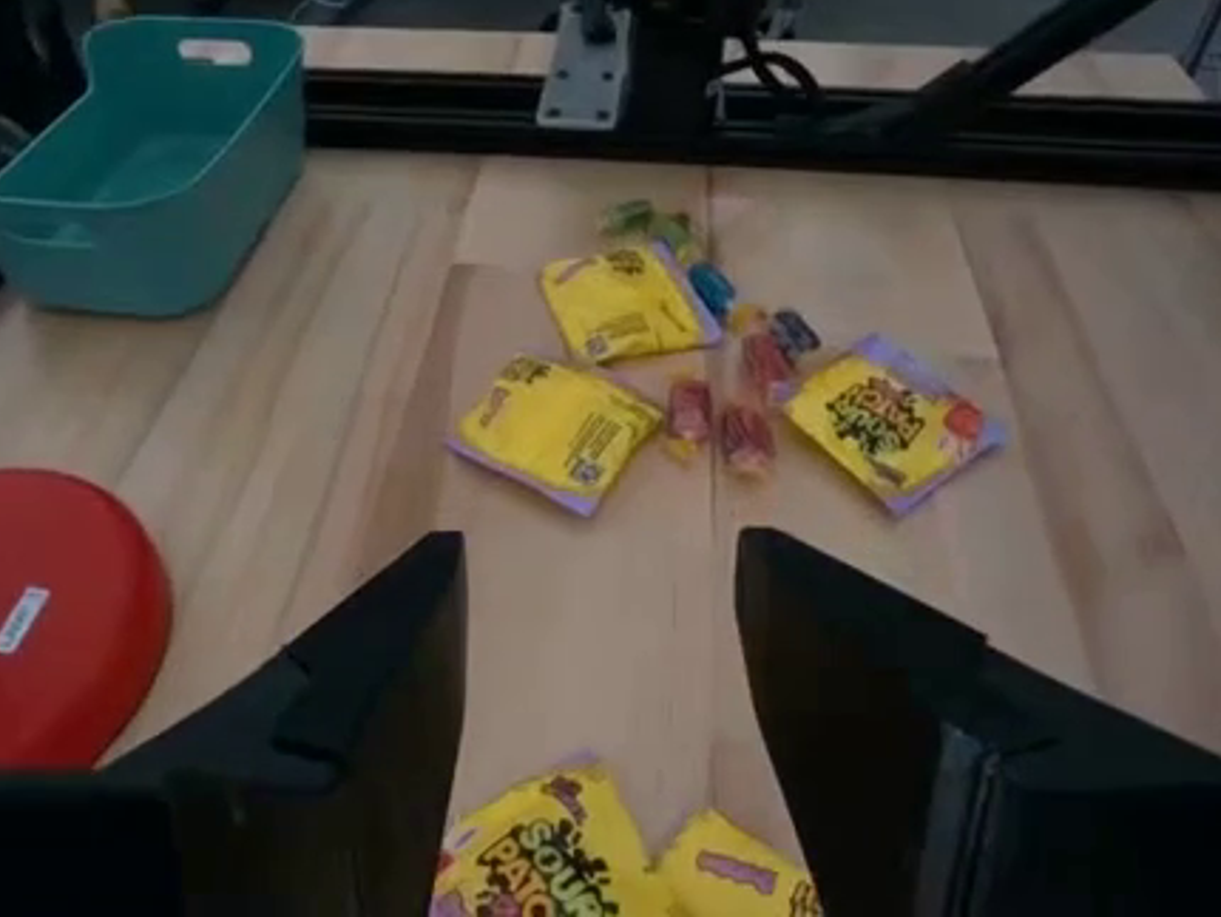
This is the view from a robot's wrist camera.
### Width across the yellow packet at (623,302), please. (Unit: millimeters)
71 millimeters

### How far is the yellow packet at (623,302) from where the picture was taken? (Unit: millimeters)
466 millimeters

